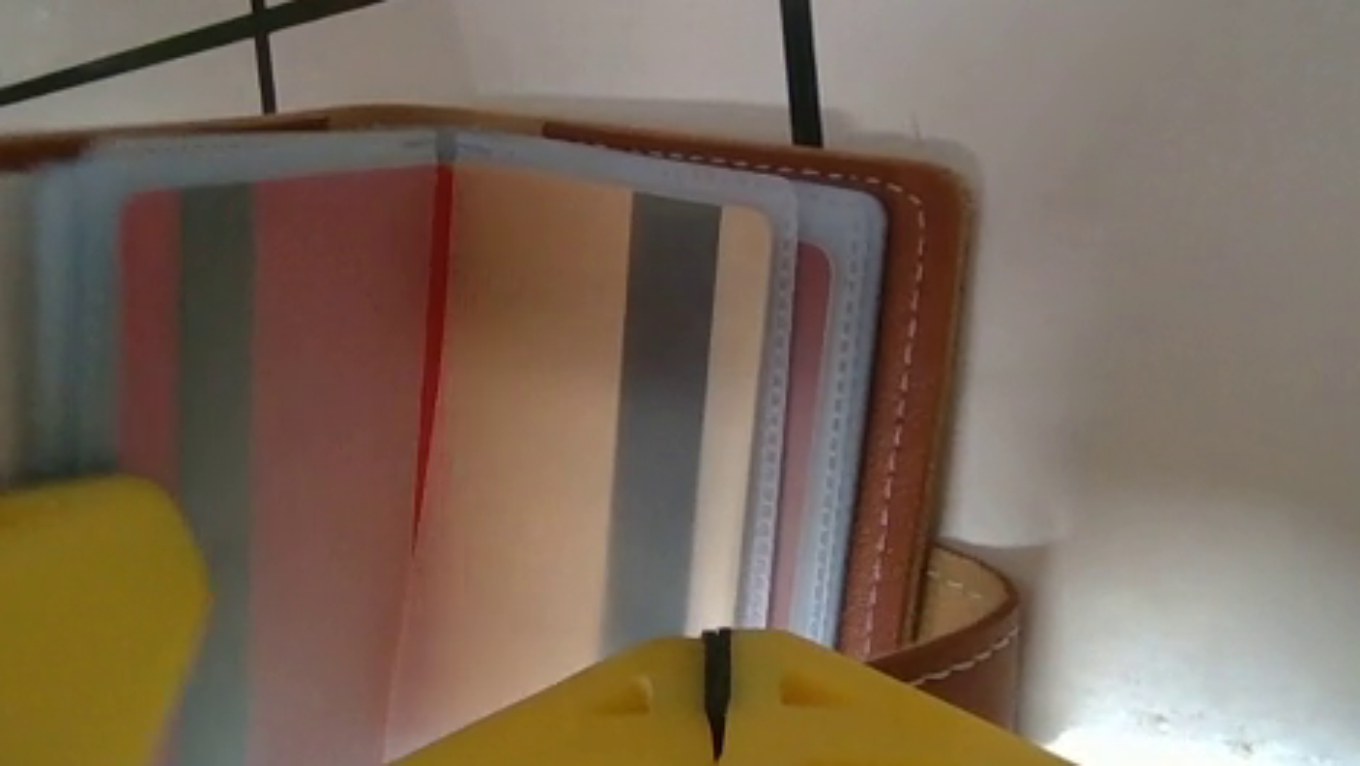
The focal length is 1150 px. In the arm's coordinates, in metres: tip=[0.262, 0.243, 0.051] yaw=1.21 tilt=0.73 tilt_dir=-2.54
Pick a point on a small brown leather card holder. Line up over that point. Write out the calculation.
Small brown leather card holder: at (900, 355)
Going straight down, the gripper lands at: (917, 579)
Gap right in the picture ≈ -0.002 m
Gap up in the picture ≈ 0.024 m
Picture right, in the arm's axes = (cos(yaw), sin(yaw)) = (cos(1.21), sin(1.21)) = (0.353, 0.936)
Picture up, in the arm's axes = (-sin(yaw), cos(yaw)) = (-0.936, 0.353)
Move = gap right * picture right + gap up * picture up = -0.002 * (0.353, 0.936) + 0.024 * (-0.936, 0.353) = (-0.023, 0.007) m
Goal = tip + move = (0.262, 0.243) + (-0.023, 0.007) = (0.239, 0.250) m
Distance to move = sqrt((-0.023)^2 + 0.007^2) = 0.024 m
Lined up before moving (within 0.02 m)? 0.024 >= 0.02, so no
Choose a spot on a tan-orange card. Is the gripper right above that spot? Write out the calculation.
Tan-orange card: at (529, 410)
Going straight down, the gripper lands at: (917, 579)
Gap right in the picture ≈ -0.053 m
Gap up in the picture ≈ 0.014 m
Picture right, in the arm's axes = (cos(yaw), sin(yaw)) = (cos(1.21), sin(1.21)) = (0.353, 0.936)
Picture up, in the arm's axes = (-sin(yaw), cos(yaw)) = (-0.936, 0.353)
Move = gap right * picture right + gap up * picture up = -0.053 * (0.353, 0.936) + 0.014 * (-0.936, 0.353) = (-0.032, -0.045) m
Goal = tip + move = (0.262, 0.243) + (-0.032, -0.045) = (0.230, 0.198) m
Distance to move = sqrt((-0.032)^2 + (-0.045)^2) = 0.055 m
Lined up (within 0.02 m)? 0.055 >= 0.02, so no
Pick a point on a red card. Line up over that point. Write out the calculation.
Red card: at (334, 410)
Going straight down, the gripper lands at: (917, 579)
Gap right in the picture ≈ -0.067 m
Gap up in the picture ≈ 0.016 m
Picture right, in the arm's axes = (cos(yaw), sin(yaw)) = (cos(1.21), sin(1.21)) = (0.353, 0.936)
Picture up, in the arm's axes = (-sin(yaw), cos(yaw)) = (-0.936, 0.353)
Move = gap right * picture right + gap up * picture up = -0.067 * (0.353, 0.936) + 0.016 * (-0.936, 0.353) = (-0.039, -0.057) m
Goal = tip + move = (0.262, 0.243) + (-0.039, -0.057) = (0.223, 0.186) m
Distance to move = sqrt((-0.039)^2 + (-0.057)^2) = 0.069 m
Lined up before moving (within 0.02 m)? 0.069 >= 0.02, so no
